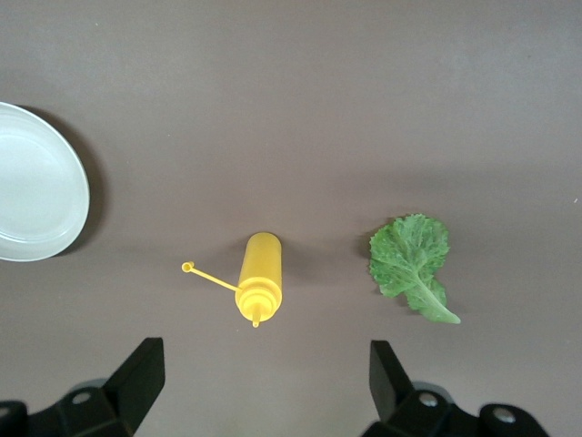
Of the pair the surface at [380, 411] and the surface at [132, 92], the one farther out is the surface at [132, 92].
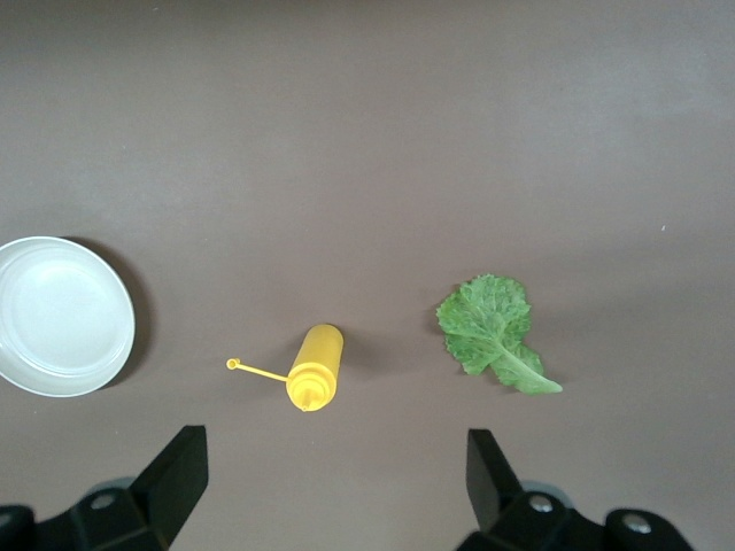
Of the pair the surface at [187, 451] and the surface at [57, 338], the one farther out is the surface at [57, 338].
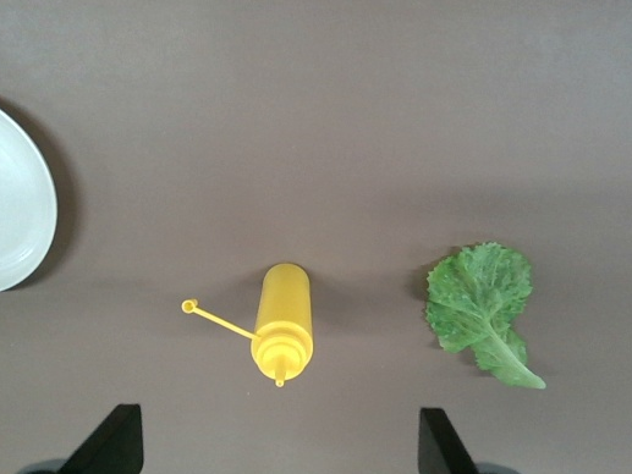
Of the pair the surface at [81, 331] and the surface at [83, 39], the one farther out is the surface at [81, 331].
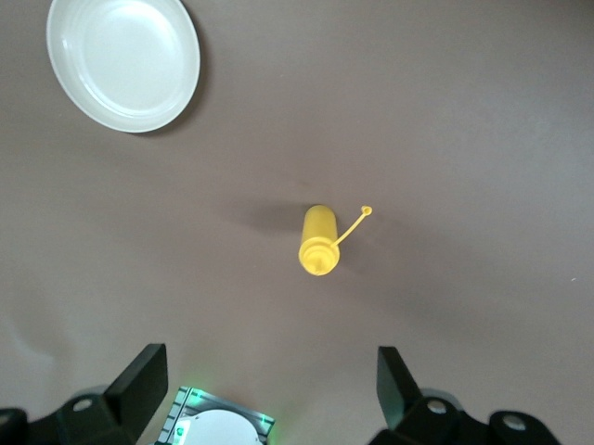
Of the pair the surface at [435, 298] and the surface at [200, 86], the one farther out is the surface at [435, 298].
